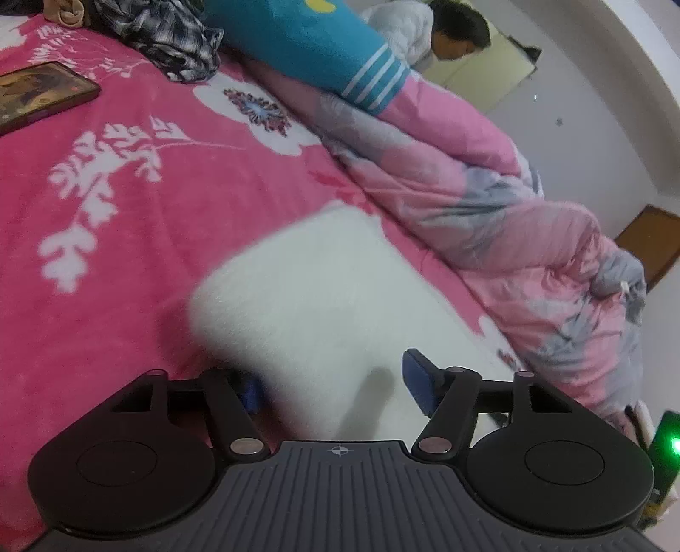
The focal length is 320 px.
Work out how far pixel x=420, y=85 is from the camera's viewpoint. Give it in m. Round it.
0.50 metres
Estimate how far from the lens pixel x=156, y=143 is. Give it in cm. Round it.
19 centimetres
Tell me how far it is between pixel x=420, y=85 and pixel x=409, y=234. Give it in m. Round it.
0.29 metres
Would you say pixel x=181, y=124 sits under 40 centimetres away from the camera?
yep
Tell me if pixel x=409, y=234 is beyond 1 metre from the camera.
nope
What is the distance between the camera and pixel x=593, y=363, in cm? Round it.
51 centimetres
